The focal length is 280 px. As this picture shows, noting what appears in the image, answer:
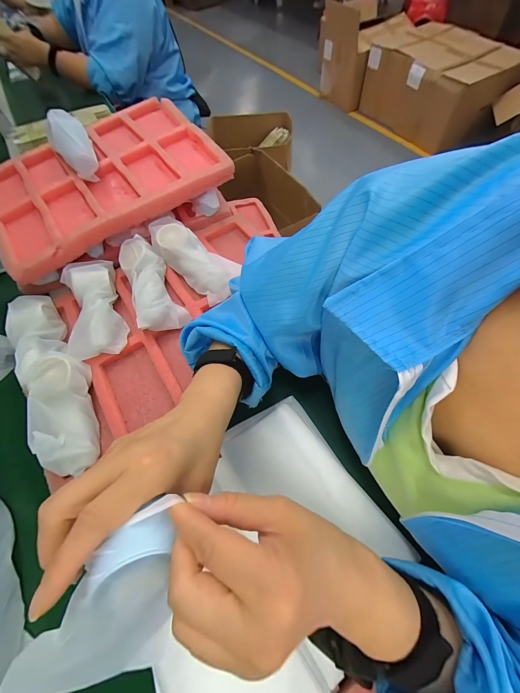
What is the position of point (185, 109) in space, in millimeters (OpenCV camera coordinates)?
(-300, -950, 1126)

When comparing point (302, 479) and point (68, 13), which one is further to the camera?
point (68, 13)

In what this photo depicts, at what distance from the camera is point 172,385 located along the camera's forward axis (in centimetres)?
41.6

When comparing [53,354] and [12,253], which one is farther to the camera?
[12,253]

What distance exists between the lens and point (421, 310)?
0.571ft

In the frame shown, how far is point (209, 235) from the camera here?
56.5cm

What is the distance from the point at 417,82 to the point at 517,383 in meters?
2.364

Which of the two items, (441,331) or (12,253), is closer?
(441,331)

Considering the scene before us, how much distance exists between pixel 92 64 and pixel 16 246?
0.758 m

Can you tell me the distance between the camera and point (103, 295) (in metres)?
0.465

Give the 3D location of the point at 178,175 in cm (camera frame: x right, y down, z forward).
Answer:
(-14.7, -31.0, 51.0)

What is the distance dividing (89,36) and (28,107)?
45.3 centimetres

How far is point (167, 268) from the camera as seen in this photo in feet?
1.706

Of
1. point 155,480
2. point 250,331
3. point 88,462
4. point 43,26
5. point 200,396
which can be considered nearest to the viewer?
point 155,480

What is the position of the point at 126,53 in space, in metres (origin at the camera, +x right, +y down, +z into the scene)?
(-0.410, -0.897, 0.862)

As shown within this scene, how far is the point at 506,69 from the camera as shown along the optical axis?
5.341ft

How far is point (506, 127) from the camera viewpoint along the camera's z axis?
5.037 ft

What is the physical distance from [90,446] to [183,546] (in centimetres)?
27.1

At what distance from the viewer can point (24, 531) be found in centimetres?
36.3

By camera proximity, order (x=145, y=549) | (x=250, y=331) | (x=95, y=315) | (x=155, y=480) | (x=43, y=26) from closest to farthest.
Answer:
1. (x=145, y=549)
2. (x=155, y=480)
3. (x=250, y=331)
4. (x=95, y=315)
5. (x=43, y=26)

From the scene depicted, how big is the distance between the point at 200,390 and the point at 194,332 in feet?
0.329

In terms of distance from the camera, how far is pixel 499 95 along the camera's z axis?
5.544 ft

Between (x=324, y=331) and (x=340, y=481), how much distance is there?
0.191m
